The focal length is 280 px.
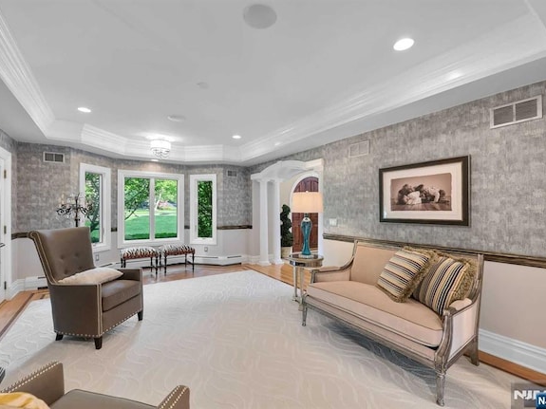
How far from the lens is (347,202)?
4386 mm

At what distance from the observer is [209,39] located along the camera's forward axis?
92.1 inches

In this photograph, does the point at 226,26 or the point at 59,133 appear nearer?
the point at 226,26

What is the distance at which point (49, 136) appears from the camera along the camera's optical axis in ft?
14.2

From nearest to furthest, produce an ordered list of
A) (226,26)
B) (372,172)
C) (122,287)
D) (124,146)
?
(226,26) → (122,287) → (372,172) → (124,146)

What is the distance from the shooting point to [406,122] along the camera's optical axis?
3530mm

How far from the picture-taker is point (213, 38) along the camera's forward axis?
2.33 m

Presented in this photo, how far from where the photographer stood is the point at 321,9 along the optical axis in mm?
2013

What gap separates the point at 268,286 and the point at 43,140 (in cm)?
443

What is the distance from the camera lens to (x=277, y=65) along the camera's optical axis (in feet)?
9.11

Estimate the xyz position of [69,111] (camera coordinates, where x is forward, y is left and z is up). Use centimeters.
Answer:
(401, 290, 133)

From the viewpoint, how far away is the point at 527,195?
2559mm

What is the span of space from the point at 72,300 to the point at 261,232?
4.48 meters

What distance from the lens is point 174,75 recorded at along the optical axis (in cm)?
297

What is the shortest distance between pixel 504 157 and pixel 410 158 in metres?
0.94

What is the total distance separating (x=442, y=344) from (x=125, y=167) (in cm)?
641

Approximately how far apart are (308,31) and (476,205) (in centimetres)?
232

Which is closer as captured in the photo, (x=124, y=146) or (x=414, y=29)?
(x=414, y=29)

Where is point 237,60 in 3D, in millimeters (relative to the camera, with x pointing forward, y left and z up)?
(2670, 332, 1356)

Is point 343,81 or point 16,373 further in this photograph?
point 343,81

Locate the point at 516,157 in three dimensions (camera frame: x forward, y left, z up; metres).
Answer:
(2.62, -2.20, 0.43)

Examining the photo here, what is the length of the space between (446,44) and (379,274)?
7.54 ft

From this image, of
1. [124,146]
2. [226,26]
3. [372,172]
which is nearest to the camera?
[226,26]
